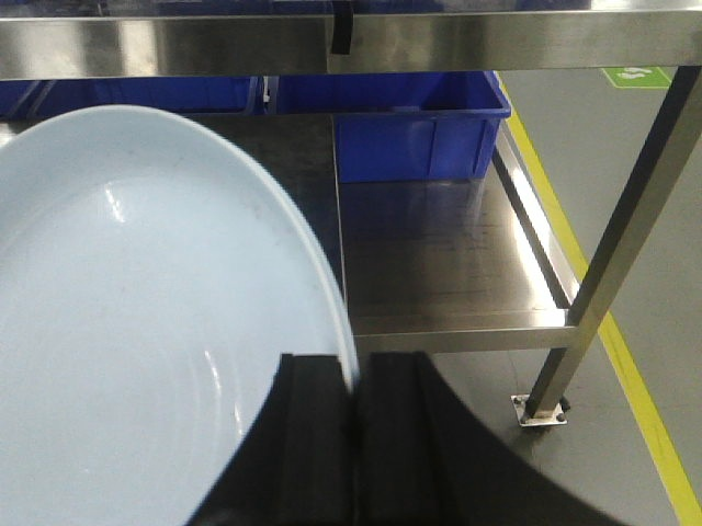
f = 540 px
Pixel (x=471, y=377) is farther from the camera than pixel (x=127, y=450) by 109.1 centimetres.
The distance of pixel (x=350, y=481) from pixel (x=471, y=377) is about 123.5 centimetres.
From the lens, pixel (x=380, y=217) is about 115.7 centimetres away.
